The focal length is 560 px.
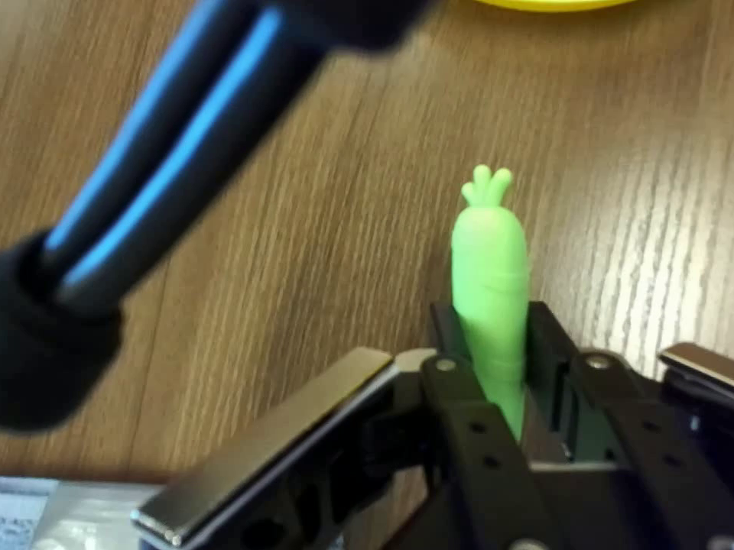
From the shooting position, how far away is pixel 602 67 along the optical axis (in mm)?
207

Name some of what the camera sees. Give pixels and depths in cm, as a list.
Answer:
- green spoon (488,251): 15.5 cm

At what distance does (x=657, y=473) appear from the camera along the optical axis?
0.081m

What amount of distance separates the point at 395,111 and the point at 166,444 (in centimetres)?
15.5

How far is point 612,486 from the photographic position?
0.283ft

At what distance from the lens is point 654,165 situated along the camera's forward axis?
0.196m

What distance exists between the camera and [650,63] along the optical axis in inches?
8.00

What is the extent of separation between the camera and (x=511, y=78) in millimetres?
214

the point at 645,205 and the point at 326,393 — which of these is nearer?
the point at 326,393

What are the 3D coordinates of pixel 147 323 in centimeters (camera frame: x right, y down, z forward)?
(-8.7, 1.9, 22.8)

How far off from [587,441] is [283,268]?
0.454ft

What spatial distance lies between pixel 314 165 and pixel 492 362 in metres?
0.113

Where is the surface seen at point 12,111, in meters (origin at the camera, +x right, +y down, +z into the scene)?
(-0.159, -0.074, 0.264)

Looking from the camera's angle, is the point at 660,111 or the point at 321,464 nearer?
the point at 321,464

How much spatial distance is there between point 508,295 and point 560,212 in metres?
0.063

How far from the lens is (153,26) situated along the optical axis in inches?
10.09

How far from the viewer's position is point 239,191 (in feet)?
0.756

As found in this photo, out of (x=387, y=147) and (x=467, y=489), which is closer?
(x=467, y=489)
